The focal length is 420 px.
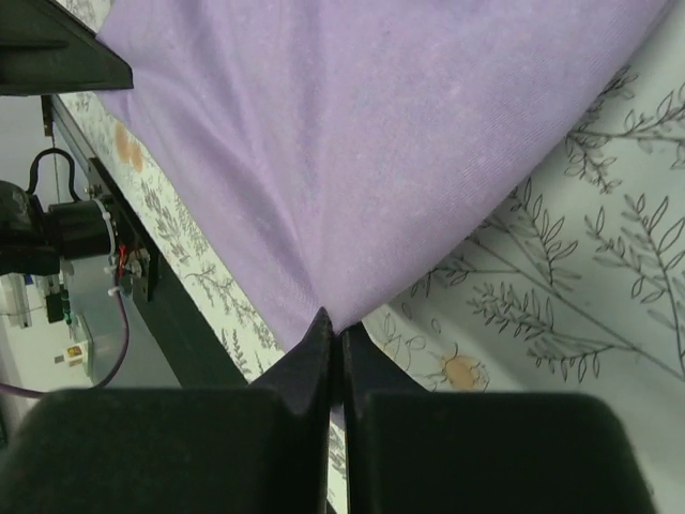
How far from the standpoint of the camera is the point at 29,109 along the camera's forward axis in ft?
2.028

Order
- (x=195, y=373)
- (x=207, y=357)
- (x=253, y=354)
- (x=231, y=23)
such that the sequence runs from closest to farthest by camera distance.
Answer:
(x=231, y=23)
(x=253, y=354)
(x=207, y=357)
(x=195, y=373)

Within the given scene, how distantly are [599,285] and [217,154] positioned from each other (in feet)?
0.560

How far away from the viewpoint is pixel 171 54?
0.703ft

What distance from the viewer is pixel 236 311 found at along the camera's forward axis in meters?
0.304

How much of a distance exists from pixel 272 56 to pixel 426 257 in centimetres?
10.9

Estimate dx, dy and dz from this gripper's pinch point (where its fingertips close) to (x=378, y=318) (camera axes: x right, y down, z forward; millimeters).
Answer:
(18, 7, 48)

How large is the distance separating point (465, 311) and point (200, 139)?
0.151 metres

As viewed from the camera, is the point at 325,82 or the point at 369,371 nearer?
the point at 369,371

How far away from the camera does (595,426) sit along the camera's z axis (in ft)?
0.106

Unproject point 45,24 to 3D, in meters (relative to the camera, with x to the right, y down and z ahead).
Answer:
(-0.162, -0.129, 0.226)

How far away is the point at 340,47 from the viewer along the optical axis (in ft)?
0.521

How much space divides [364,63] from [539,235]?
0.087m

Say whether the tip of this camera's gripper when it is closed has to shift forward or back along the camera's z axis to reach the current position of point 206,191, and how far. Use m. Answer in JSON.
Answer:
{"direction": "forward", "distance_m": 0.057}

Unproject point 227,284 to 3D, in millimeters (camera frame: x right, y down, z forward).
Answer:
(-84, 16, 306)

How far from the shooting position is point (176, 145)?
216 mm

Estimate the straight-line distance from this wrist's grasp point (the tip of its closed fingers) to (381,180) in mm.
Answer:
51

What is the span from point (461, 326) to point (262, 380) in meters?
0.102

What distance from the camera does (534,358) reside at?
0.145m

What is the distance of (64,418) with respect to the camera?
3.3 cm

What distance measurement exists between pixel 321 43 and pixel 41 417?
16.4 centimetres

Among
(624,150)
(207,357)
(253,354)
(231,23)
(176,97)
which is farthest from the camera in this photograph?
(207,357)

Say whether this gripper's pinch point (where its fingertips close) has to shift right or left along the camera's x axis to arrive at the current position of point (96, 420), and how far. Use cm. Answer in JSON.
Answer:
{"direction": "left", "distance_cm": 1.8}

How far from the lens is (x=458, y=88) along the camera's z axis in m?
0.132

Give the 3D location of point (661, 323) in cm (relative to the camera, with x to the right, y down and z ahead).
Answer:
(8.9, 1.7, 11.6)

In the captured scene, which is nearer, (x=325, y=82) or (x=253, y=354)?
(x=325, y=82)

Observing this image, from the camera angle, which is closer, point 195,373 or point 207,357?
point 207,357
